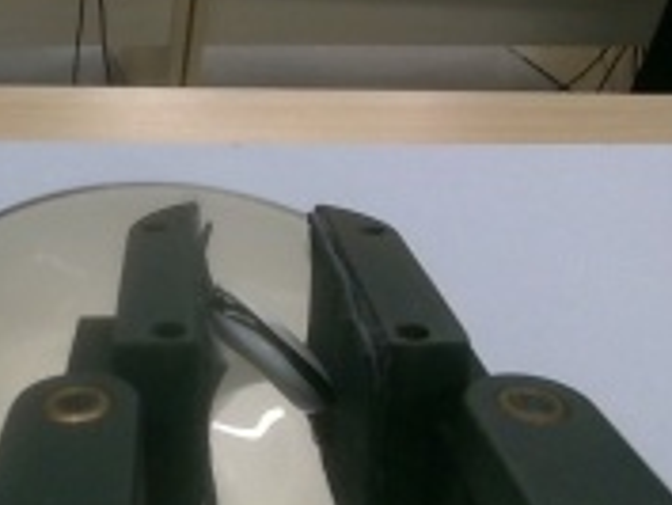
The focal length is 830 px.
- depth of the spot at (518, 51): 1.8m.
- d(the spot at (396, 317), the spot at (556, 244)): 0.3m.
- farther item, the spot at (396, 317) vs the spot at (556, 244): The spot at (556, 244).
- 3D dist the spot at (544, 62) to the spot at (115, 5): 1.1m.
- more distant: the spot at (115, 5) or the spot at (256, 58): The spot at (256, 58).
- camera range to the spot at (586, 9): 1.8m.
